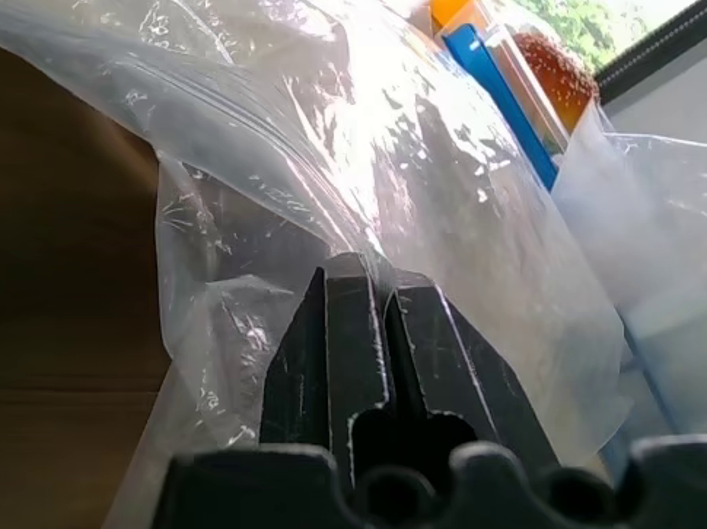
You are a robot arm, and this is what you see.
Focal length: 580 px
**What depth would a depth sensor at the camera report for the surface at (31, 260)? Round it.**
11 centimeters

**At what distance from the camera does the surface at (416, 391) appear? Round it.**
7 centimeters

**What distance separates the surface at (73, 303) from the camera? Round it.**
12 centimeters

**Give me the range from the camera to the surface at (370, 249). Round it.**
11 centimeters

